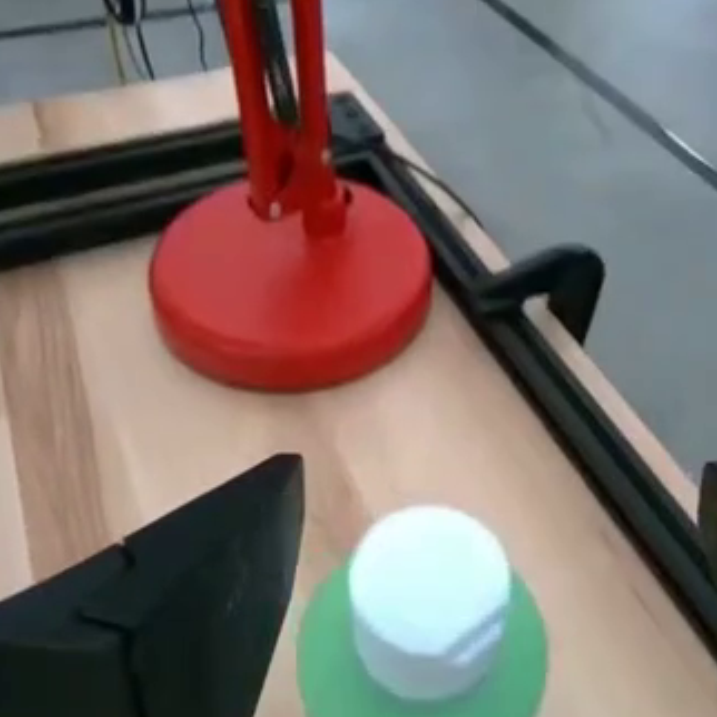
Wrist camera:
Does the hand have to go higher or lower in its camera image to point at the tall green bottle? Tell me briefly.
Answer: Down, toward the tall green bottle.
please estimate depth for the tall green bottle
Tell me briefly.
Answer: Depth: 0.117 m.
So is the tall green bottle left of the fingers, or right of them? Tell me briefly.
Answer: left
